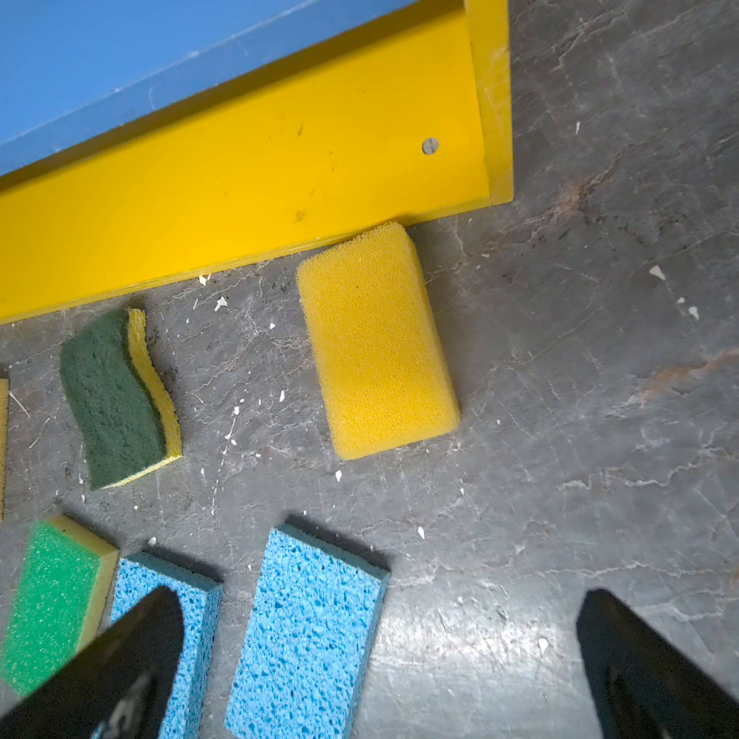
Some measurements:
The width of the plain yellow foam sponge at pixel [361, 286] is 0.071 m.
The estimate for the length of the plain yellow foam sponge at pixel [361, 286] is 0.112 m.
The estimated depth of the plain yellow foam sponge at pixel [361, 286] from the camera is 0.235 m.
